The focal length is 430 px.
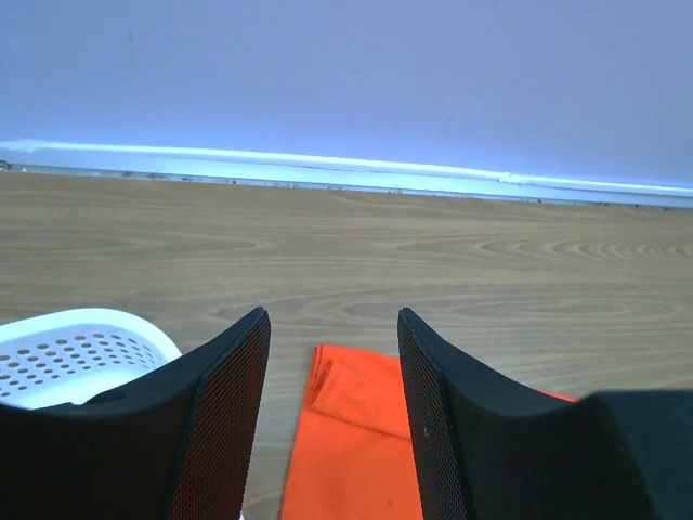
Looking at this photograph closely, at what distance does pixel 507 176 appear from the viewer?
21.44 inches

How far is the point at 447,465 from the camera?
0.238 feet

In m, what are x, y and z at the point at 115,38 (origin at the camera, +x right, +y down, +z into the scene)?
(-0.192, -0.186, 0.343)

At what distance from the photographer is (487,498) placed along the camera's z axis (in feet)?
0.197

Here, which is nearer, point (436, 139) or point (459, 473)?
point (459, 473)

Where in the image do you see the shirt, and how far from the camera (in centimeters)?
[347,433], 36.2 centimeters

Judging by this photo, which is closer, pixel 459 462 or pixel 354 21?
pixel 459 462

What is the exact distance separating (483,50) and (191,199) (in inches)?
12.34

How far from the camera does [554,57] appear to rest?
384mm

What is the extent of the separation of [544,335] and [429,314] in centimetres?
12.6

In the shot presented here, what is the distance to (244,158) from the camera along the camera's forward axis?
18.80 inches

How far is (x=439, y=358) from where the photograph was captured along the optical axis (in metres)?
0.097

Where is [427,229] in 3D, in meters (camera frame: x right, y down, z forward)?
(0.086, -0.041, 0.473)

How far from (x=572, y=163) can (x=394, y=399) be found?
378 millimetres

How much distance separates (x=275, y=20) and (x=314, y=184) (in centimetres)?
18.7

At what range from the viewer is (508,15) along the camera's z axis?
1.128ft

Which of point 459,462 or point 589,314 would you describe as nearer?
point 459,462

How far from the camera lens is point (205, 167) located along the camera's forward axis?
0.464m
